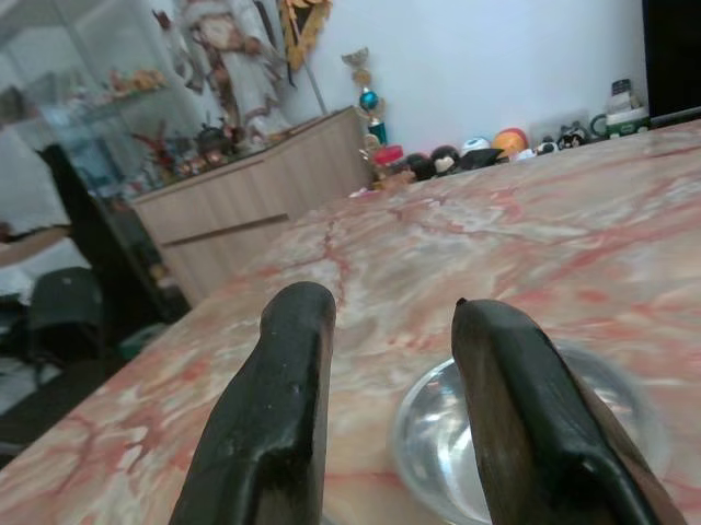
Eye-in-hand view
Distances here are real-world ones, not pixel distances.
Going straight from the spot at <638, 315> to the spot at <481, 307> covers fourteen inches.
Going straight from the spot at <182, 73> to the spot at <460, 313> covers sixty-two inches.
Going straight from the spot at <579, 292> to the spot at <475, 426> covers fifteen inches.
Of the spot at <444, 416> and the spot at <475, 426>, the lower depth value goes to the spot at <475, 426>.
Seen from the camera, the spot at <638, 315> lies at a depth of fourteen inches.
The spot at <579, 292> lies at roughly seventeen inches from the camera.
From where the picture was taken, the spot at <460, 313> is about four inches away.
